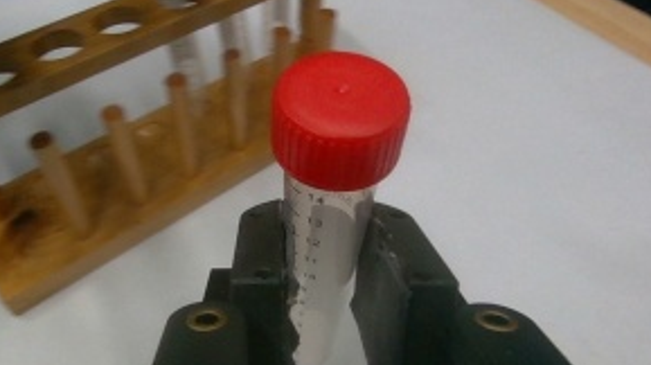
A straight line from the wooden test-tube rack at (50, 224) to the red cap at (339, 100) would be 20 centimeters long.
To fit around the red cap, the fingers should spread 2 centimeters.
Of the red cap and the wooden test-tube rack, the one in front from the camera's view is the red cap.
